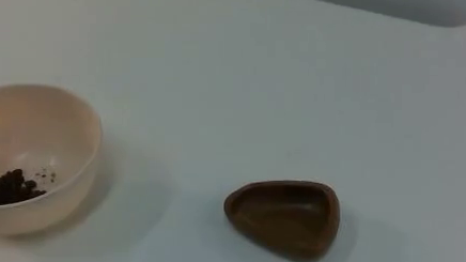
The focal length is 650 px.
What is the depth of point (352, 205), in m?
0.561
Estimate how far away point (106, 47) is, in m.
0.727
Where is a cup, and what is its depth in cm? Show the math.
Pixel: (285, 216)
Edge pixels: (229, 221), (339, 221)
Size in the image = 339 − 229 = 110 px
Real size ≈ 8.8 cm
Distance from the camera = focal length × real size ÷ size in the image = 650 × 8.8 ÷ 110 = 52.0 cm
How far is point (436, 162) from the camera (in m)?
0.598
